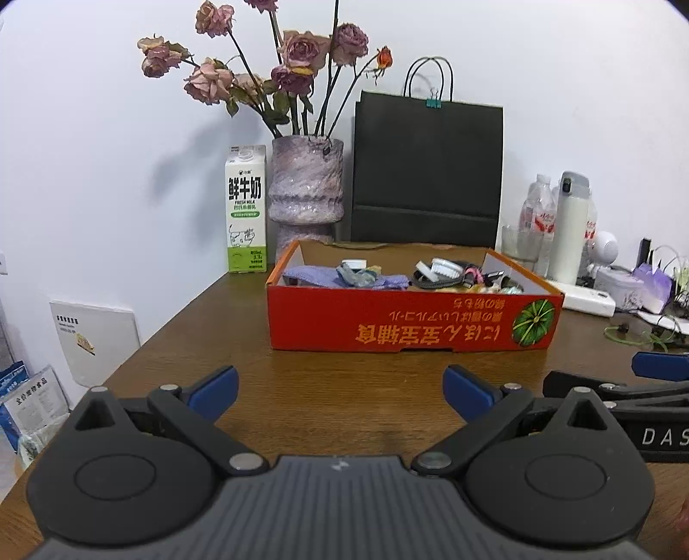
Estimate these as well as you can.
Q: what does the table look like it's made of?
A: It looks like wood, or a wood-effect surface.
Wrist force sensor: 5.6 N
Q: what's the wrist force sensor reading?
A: 5.6 N
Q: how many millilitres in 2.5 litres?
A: 2.5 litres is 2500 millilitres.
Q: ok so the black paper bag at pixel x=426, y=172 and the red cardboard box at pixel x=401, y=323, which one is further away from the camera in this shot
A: The black paper bag.
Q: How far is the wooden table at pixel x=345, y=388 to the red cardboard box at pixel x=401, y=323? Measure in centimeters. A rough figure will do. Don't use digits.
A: Nine centimetres.
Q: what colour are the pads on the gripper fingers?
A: Blue
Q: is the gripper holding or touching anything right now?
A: No, it's empty
